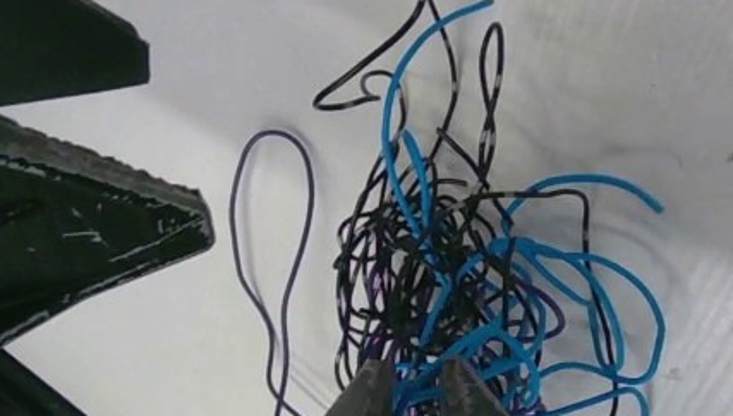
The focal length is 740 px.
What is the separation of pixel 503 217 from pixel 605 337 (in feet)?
0.15

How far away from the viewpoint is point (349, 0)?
22.8 centimetres

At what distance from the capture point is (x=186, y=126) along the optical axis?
28.1 centimetres

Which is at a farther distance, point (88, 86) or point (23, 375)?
point (23, 375)

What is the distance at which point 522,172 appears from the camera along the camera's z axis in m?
0.21

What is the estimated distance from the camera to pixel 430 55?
217 mm

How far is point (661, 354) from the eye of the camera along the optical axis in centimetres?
19.6

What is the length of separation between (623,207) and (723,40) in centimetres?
4.7

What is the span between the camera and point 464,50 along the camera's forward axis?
0.690ft

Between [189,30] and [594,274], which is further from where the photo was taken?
[189,30]

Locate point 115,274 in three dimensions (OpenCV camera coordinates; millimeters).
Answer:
(-50, 13, 149)

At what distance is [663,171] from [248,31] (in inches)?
5.56

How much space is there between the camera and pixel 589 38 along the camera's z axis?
0.19m

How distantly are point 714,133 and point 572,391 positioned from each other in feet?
0.28

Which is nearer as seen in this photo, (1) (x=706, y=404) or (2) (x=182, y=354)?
(1) (x=706, y=404)

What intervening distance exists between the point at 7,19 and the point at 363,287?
0.12 meters

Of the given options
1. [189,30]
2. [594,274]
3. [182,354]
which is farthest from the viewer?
[182,354]

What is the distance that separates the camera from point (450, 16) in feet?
0.69

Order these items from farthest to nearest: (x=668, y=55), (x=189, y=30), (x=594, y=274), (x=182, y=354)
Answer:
(x=182, y=354)
(x=189, y=30)
(x=594, y=274)
(x=668, y=55)

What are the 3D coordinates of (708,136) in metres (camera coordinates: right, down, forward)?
(0.083, -0.018, 0.178)

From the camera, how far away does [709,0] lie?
0.563ft

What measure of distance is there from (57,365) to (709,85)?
32.7 cm

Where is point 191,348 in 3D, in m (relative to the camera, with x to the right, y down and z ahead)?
(-0.074, 0.058, 0.310)
